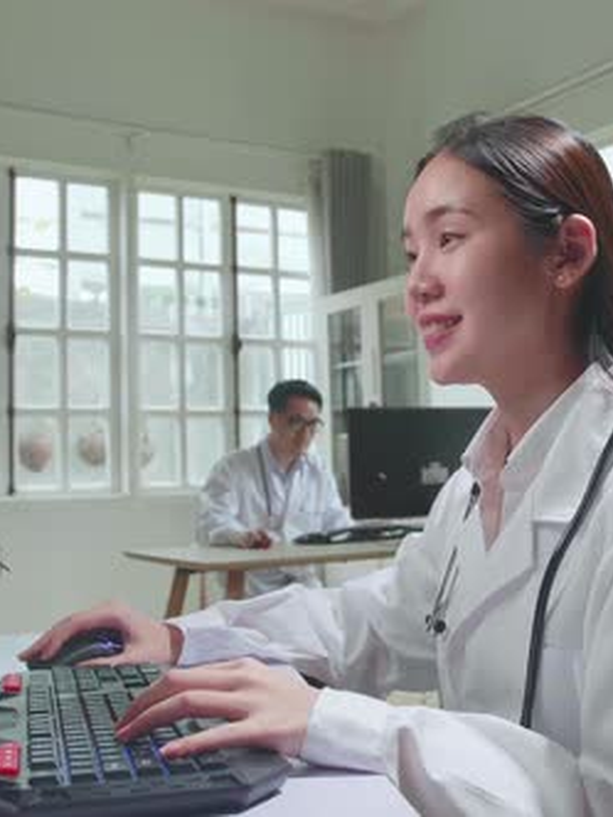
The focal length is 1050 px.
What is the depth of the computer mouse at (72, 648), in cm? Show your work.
Opposite edges: (27, 662), (124, 639)
Real size ≈ 11.1 cm
Size in the image = √((124 - 27)² + (662 - 639)²) = 100 px
Distance = focal length × real size / size in the image = 1050 × 11.1 / 100 = 116.5 cm
